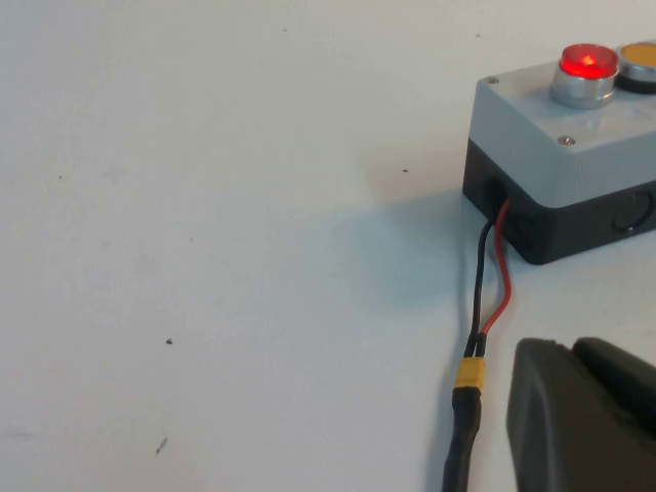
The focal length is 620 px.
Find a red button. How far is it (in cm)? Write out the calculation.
Location: (592, 62)
Edges: (560, 62), (617, 62)
Size in the image = 617 - 560 = 57 px
Actual size ~ 2.4 cm
Depth = focal length * actual size / size in the image = 620 * 2.4 / 57 = 26.1 cm
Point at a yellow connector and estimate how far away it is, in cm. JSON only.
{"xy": [473, 366], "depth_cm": 25.8}
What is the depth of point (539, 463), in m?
0.098
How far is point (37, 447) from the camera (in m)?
0.249
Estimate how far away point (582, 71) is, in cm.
27.4
